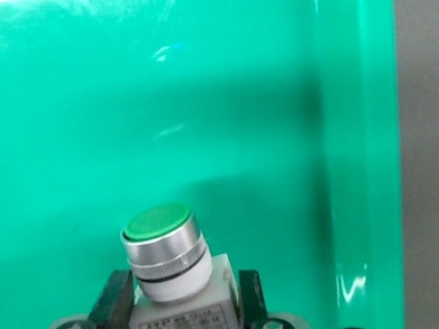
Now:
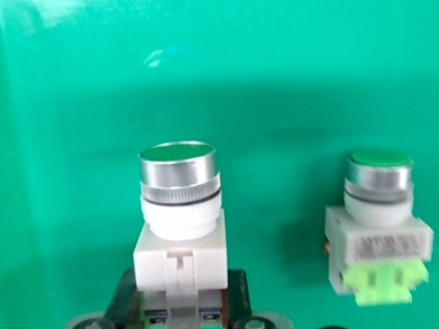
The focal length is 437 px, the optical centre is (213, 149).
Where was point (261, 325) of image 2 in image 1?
on the gripper
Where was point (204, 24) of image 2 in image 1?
[31, 43]
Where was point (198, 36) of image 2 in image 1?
[27, 55]
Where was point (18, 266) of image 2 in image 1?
out of view
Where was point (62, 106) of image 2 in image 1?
out of view
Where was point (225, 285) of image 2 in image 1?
on the gripper
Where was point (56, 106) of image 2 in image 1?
out of view
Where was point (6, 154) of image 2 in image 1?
out of view
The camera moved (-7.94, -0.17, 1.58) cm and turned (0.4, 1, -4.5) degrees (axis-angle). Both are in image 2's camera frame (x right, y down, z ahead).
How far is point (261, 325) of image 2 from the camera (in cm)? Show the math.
Match in image 1: it moves with the camera, so can't triangulate
Estimated depth ≈ 11.8 cm
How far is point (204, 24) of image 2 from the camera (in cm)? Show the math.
Match in image 1: (31, 43)
Lens distortion: small
Without the rotation = (31, 43) rotated by (-0.4, -1, 4.5) degrees = (31, 31)
Shift in x = 31 − 204 = -173 px
Pixels from centre = 31 − 213 = -182 px
Depth = (focal length × move right − pixels from centre × move ahead) ÷ shift = (437 × (-7.94) − (-182) × 1.58) ÷ (-173) = (-3469.78 − (-287.56)) ÷ (-173) = -3182.22 ÷ (-173) = 18.4 cm
